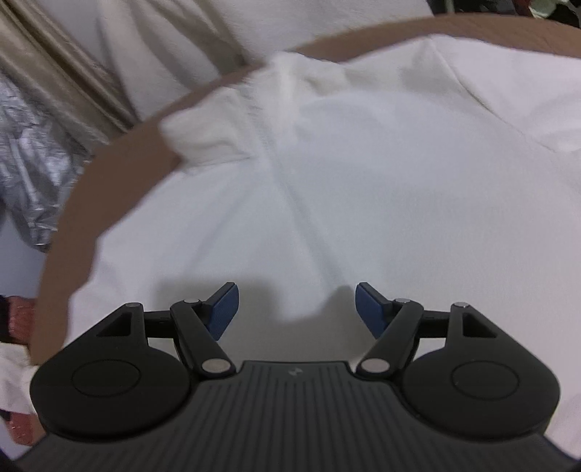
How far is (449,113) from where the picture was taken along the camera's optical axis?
0.681 ft

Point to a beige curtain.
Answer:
[55, 73]

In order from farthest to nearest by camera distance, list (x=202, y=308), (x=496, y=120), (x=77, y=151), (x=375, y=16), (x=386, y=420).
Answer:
(x=77, y=151) → (x=375, y=16) → (x=496, y=120) → (x=202, y=308) → (x=386, y=420)

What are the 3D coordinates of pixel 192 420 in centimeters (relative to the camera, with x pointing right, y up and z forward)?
(-2.2, -3.8, 4.4)

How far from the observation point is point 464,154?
0.187 meters

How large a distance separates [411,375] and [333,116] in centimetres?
25.1

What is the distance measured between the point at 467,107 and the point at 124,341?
0.985 ft

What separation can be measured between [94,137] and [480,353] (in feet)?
3.682

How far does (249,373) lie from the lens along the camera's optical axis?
0.061 meters

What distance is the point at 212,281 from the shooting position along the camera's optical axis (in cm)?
22.2

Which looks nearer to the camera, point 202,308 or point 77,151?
point 202,308

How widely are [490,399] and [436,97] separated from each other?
267 millimetres

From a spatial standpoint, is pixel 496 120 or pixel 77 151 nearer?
pixel 496 120

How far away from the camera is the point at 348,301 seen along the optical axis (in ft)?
0.574

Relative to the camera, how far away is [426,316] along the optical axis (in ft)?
0.303

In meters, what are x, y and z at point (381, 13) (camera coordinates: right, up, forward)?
(0.181, 0.481, 0.408)

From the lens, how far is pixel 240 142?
26.1 centimetres

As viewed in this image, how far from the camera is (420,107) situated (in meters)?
0.221
